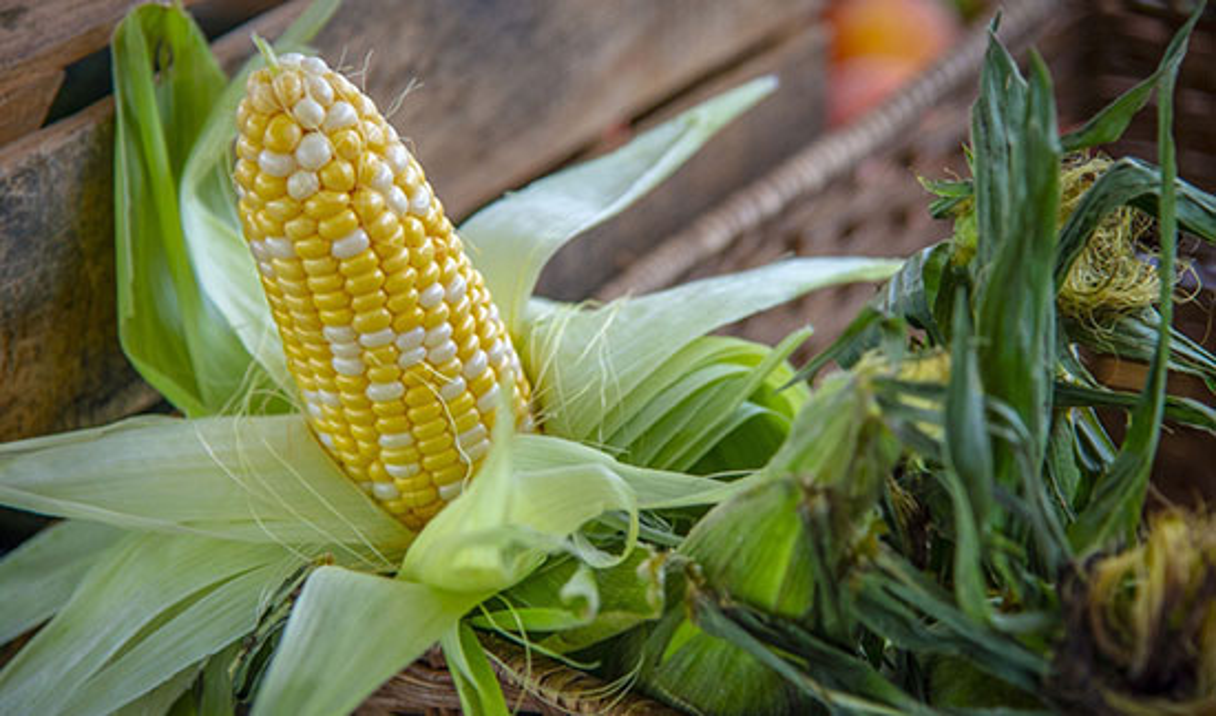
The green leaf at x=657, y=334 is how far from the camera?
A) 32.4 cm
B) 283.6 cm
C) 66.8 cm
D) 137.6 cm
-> C
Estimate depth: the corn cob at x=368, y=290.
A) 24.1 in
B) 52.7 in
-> A
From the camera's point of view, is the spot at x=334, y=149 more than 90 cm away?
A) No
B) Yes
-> A
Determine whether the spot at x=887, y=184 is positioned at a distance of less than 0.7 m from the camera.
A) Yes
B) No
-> B
